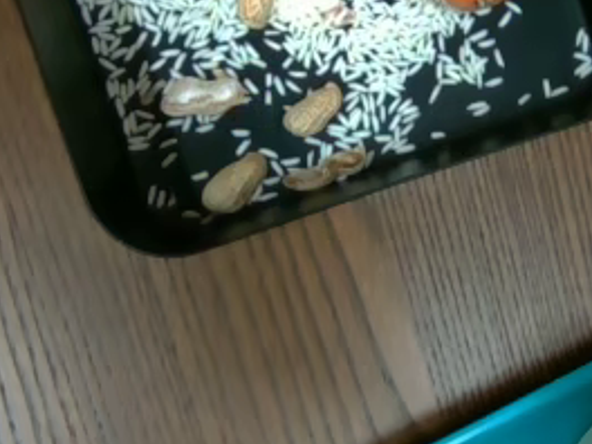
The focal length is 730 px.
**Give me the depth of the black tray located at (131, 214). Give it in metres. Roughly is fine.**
0.24

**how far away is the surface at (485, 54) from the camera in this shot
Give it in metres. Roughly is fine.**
0.25

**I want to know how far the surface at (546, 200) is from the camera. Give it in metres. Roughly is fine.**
0.26

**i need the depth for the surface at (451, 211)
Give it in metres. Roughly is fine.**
0.26

